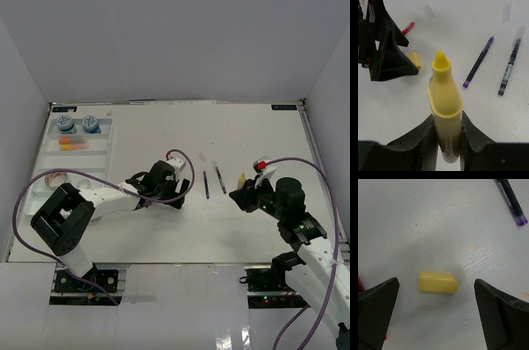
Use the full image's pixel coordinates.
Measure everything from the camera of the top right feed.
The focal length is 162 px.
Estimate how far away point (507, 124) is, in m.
0.27
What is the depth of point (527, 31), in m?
0.31
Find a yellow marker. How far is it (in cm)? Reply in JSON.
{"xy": [444, 89], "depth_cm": 6.3}
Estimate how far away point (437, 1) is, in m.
0.39
